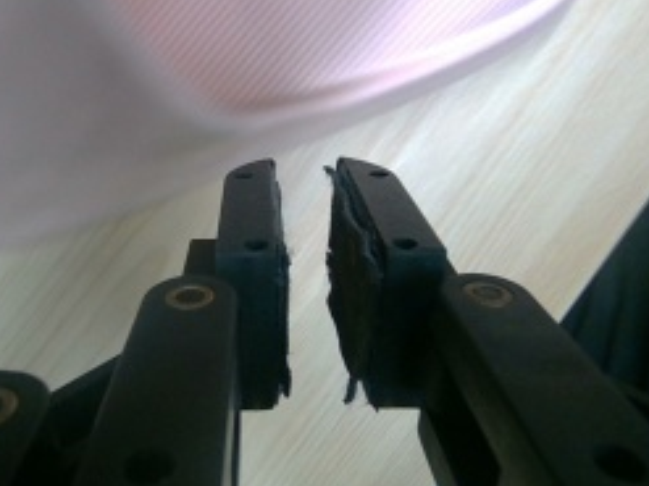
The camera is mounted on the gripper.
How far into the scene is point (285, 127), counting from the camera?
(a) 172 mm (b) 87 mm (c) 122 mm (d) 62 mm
(a) 172 mm

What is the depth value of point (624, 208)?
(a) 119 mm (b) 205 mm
(b) 205 mm

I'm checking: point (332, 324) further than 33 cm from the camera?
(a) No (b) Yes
(a) No

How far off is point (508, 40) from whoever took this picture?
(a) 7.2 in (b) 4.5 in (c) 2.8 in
(a) 7.2 in

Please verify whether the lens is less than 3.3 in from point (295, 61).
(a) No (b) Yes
(a) No

